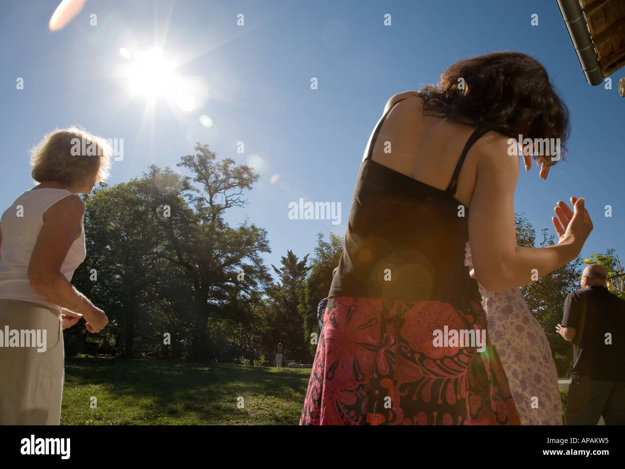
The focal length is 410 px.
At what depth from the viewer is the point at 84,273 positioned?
26100mm

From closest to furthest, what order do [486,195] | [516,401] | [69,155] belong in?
[486,195], [516,401], [69,155]

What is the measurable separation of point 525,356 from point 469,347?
1.13 meters

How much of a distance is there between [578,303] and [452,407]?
15.3ft

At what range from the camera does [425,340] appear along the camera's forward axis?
108 cm

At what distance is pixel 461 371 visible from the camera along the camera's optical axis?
106 centimetres

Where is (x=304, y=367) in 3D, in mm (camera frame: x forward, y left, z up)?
(29458, 560, -9650)

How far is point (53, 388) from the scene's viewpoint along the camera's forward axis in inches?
78.8

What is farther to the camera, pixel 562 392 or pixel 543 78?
pixel 562 392

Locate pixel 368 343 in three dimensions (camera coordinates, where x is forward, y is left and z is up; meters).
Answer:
(1.09, -0.15, -0.29)

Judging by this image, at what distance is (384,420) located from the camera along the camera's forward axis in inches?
39.8

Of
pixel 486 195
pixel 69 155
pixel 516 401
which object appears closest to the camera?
pixel 486 195

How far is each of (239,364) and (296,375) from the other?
7.53m

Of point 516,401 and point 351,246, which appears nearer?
point 351,246

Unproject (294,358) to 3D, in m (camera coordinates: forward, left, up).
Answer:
(46.05, 1.99, -14.08)

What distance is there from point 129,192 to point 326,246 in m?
15.4

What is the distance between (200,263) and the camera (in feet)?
90.5

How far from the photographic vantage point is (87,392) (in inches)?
388

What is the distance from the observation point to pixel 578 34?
12.2 feet

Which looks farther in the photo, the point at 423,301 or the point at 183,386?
the point at 183,386

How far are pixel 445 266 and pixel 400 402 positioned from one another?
1.25 feet

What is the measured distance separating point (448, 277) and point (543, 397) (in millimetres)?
1202

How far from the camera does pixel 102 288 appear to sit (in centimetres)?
2608
